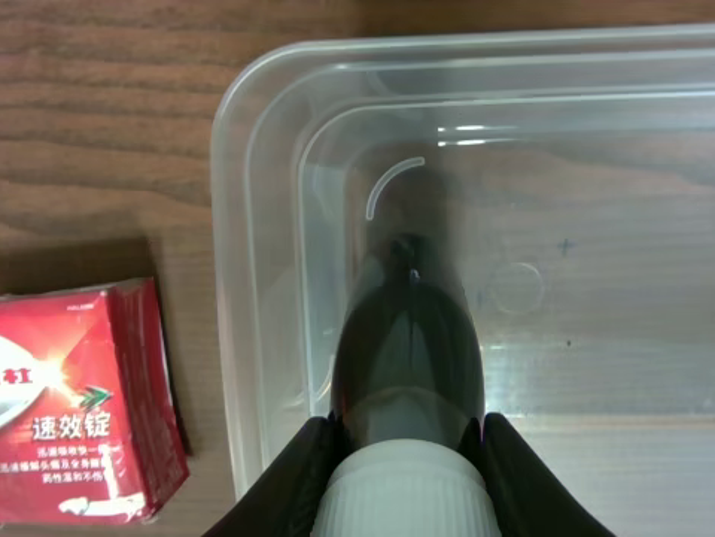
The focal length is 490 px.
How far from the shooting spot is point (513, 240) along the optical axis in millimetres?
183

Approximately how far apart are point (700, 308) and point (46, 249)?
26.3cm

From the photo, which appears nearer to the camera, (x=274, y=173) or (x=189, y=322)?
(x=274, y=173)

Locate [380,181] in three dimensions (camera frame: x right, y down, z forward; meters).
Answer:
(0.009, -0.032, 0.180)

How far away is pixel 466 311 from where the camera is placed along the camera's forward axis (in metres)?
0.18

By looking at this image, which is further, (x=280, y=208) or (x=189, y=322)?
(x=189, y=322)

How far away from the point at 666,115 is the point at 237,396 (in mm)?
199

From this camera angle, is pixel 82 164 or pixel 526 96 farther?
pixel 82 164

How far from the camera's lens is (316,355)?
0.615 ft

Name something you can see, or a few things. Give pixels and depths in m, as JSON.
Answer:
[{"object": "red box", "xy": [55, 403], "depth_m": 0.176}, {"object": "dark bottle", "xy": [408, 351], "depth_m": 0.094}]

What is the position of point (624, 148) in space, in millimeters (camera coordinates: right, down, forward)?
(100, -45, 174)

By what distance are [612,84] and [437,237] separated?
85 millimetres

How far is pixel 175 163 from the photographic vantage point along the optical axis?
19.4 centimetres

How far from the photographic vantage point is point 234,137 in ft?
0.59

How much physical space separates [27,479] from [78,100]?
0.14 metres

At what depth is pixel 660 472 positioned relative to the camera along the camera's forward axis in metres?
0.19

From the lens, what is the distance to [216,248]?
7.71 inches

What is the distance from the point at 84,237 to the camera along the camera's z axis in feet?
0.67
